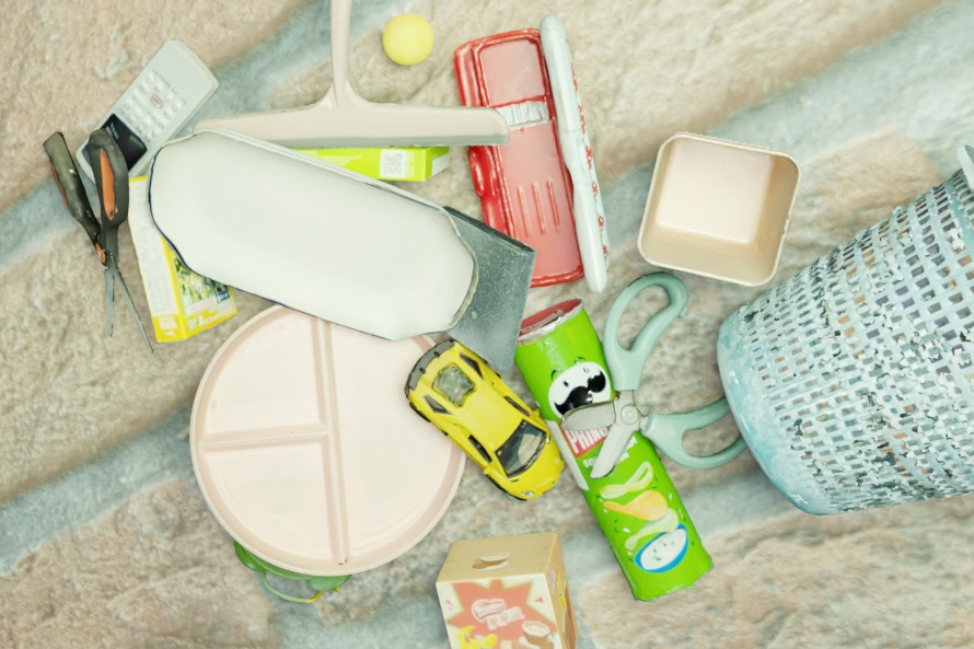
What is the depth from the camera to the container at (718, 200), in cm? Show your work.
Opposite edges: (647, 195), (787, 227)
True size across the line of sight ≈ 10.1 cm
Apparent size = √((787 - 647)² + (227 - 195)²) = 144 px
Focal length ≈ 1000 px
Depth = focal length × true size / apparent size = 1000 × 10.1 / 144 = 70.1 cm
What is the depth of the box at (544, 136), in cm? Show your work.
Opposite edges: (503, 33), (558, 284)
True size across the line of sight ≈ 19.2 cm
Apparent size = √((558 - 503)² + (284 - 33)²) = 257 px
Depth = focal length × true size / apparent size = 1000 × 19.2 / 257 = 74.7 cm
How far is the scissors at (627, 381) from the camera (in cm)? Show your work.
Opposite edges: (635, 280), (708, 468)
True size across the line of sight ≈ 15.3 cm
Apparent size = √((708 - 635)² + (468 - 280)²) = 202 px
Depth = focal length × true size / apparent size = 1000 × 15.3 / 202 = 75.7 cm
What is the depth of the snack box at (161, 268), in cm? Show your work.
Opposite edges: (144, 174), (184, 340)
True size across the line of sight ≈ 14.6 cm
Apparent size = √((184 - 144)² + (340 - 174)²) = 171 px
Depth = focal length × true size / apparent size = 1000 × 14.6 / 171 = 85.4 cm
